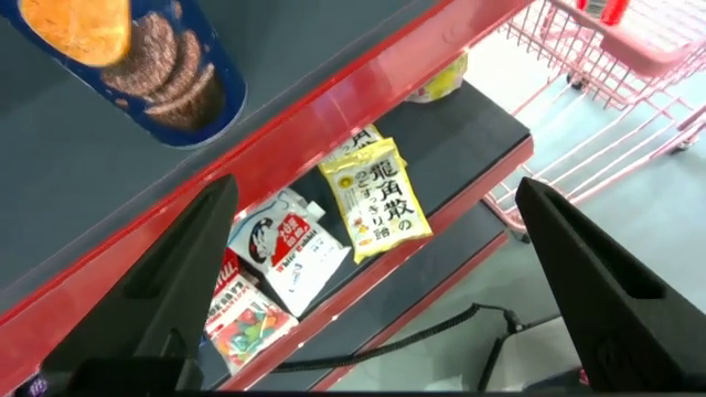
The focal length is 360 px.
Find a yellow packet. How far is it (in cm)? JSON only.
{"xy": [366, 176], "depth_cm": 62.9}
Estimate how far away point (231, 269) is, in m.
0.580
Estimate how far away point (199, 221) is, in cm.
10.1
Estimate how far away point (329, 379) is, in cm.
93.2
